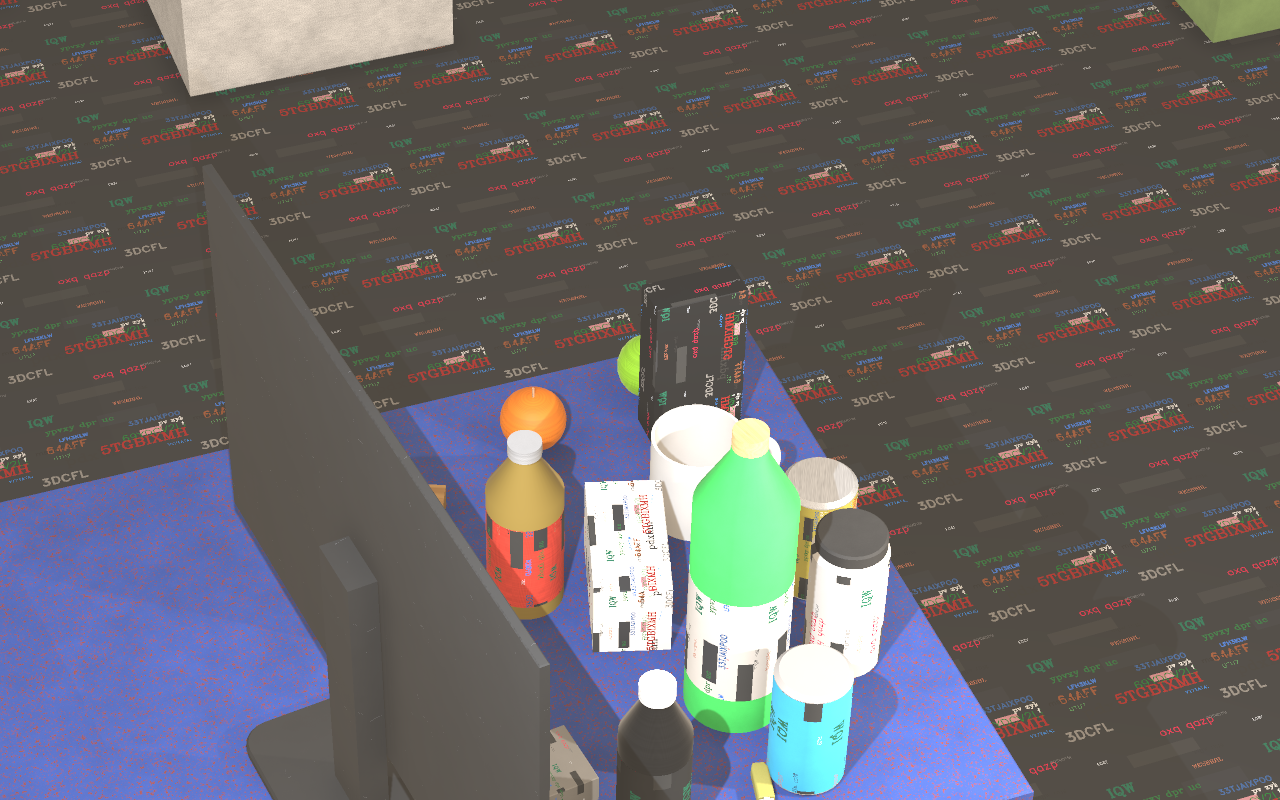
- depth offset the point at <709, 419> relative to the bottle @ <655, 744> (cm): 38
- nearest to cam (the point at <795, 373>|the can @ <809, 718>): can @ <809, 718>
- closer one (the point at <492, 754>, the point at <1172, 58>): point at <492, 754>
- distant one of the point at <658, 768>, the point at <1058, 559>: point at <1058, 559>
